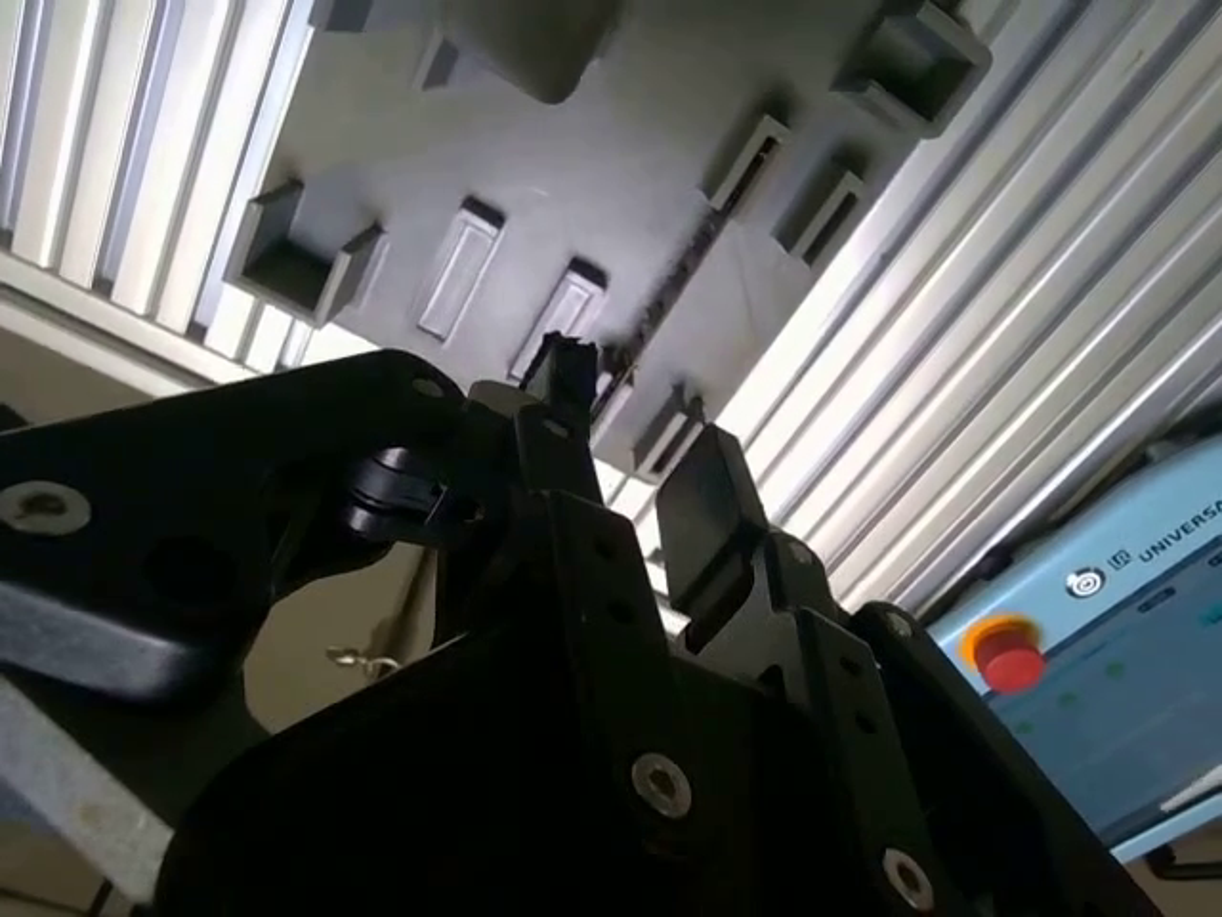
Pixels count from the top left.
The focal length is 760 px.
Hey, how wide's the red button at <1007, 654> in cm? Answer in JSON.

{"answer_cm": 3}

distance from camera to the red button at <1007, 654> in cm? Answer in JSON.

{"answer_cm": 35}

